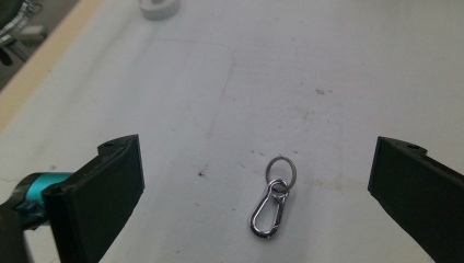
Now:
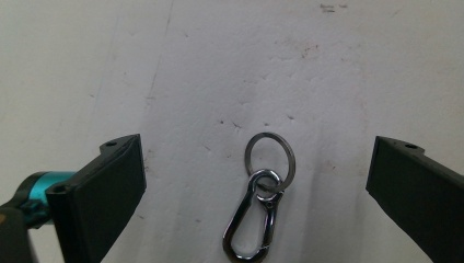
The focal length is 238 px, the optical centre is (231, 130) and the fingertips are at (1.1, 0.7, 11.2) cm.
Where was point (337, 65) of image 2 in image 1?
[325, 124]
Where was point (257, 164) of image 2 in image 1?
[273, 177]
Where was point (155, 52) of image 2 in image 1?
[214, 108]
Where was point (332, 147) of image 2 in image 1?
[320, 171]
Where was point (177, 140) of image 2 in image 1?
[224, 160]
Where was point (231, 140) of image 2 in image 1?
[258, 162]
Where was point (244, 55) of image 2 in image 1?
[268, 114]
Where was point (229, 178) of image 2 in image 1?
[255, 184]
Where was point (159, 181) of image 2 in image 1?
[210, 183]
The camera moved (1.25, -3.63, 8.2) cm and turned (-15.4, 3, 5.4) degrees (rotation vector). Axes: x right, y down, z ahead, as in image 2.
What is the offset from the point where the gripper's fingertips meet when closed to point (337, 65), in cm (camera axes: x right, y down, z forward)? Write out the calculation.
In image 1: (325, 124)
Lens distortion: small
With the camera's turn undone = (325, 124) rotated by (15.4, -3, -5.4) degrees = (311, 50)
Shift in x = 311 - 337 = -26 px
Pixels from centre = 311 - 231 = 80 px
Depth = (focal length * move right - pixels from centre * move ahead) / shift = (238 * 1.25 - 80 * 8.2) / (-26) = (297.5 - 656) / (-26) = -358.5 / (-26) = 13.8 cm
Right of the camera = (x - centre x) * depth / focal length = (337 - 231) * 13.8 / 238 = 6.1 cm
Down from the camera = (y - centre y) * depth / focal length = (65 - 130) * 13.8 / 238 = -3.8 cm
From the fingertips = (right, down, depth) - fingertips = (6.1, -3.8, 13.8) - (1.1, 0.7, 11.2) = (5.0, -4.5, 2.6) cm
Between the fingers? no
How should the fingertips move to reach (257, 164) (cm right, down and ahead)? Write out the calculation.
In image 1: (273, 177)
Lens distortion: small
With the camera's turn undone = (273, 177) rotated by (15.4, -3, -5.4) degrees = (261, 109)
Shift in y = 109 - 164 = -55 px
Pixels from centre = 109 - 130 = -21 px
Depth = (focal length * move down - pixels from centre * move ahead) / shift = (238 * (-3.63) - (-21) * 8.2) / (-55) = (-863.94 - (-172.2)) / (-55) = -691.74 / (-55) = 12.6 cm
Right of the camera = (x - centre x) * depth / focal length = (257 - 231) * 12.6 / 238 = 1.4 cm
Down from the camera = (y - centre y) * depth / focal length = (164 - 130) * 12.6 / 238 = 1.8 cm
From the fingertips = (right, down, depth) - fingertips = (1.4, 1.8, 12.6) - (1.1, 0.7, 11.2) = (0.3, 1.1, 1.4) cm
Between the fingers? maybe
